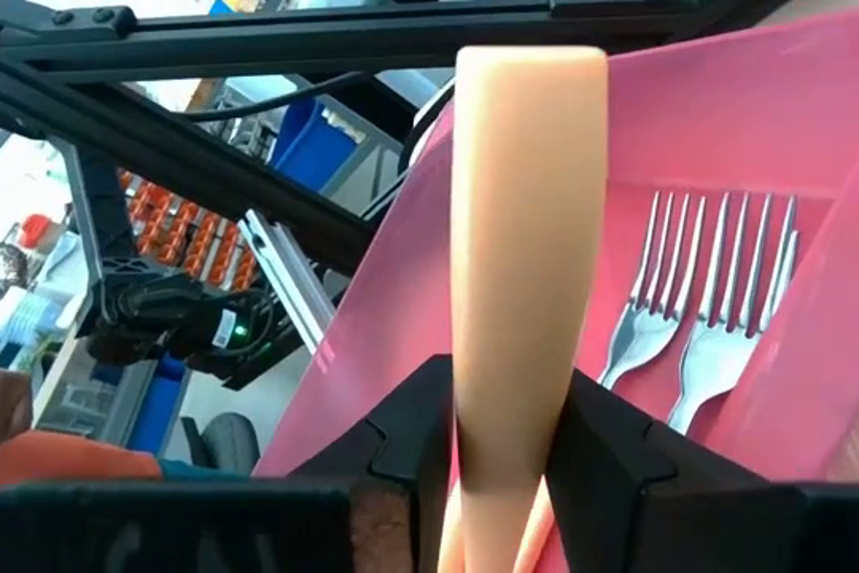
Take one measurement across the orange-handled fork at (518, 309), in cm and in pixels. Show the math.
Physical size: about 2.0 cm
Endpoints: (450, 307), (585, 311)
Size in pixels = sqrt((585 - 450)^2 + (311 - 307)^2) = 135 px
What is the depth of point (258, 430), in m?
1.486
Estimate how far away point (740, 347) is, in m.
0.154
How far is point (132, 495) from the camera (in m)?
0.033
